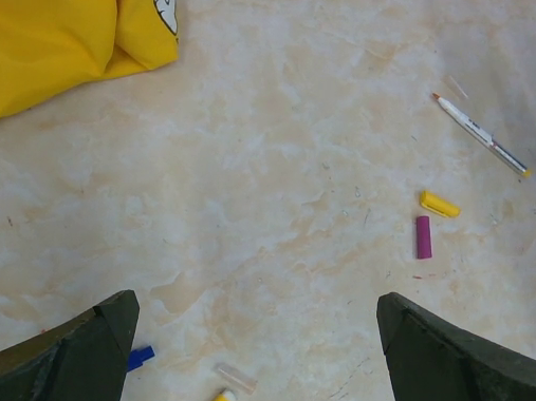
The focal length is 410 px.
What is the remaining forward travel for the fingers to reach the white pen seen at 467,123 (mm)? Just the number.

300

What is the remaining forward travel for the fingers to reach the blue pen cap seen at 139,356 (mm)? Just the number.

53

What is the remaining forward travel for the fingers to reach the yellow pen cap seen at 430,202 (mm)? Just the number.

209

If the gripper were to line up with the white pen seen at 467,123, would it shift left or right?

right

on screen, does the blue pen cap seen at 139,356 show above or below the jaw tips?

below

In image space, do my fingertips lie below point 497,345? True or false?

false

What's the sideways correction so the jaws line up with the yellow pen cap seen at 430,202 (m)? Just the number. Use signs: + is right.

0.164

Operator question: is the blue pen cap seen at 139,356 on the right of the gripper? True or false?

false

